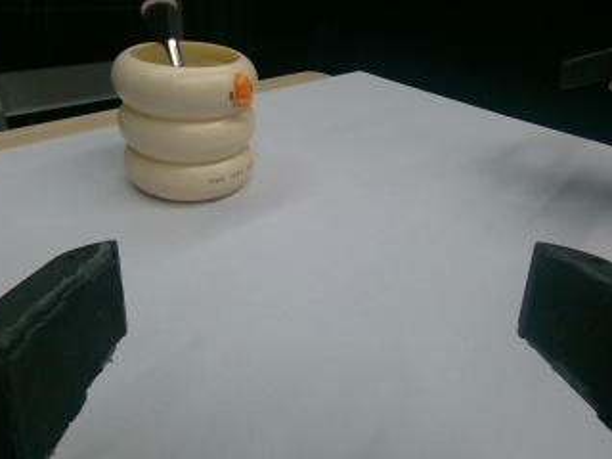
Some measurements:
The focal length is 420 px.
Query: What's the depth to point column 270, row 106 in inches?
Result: 20.1 in
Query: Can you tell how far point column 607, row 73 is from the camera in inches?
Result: 14.4 in
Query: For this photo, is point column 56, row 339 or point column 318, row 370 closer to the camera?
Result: Point column 56, row 339
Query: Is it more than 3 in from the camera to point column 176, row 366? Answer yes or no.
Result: Yes
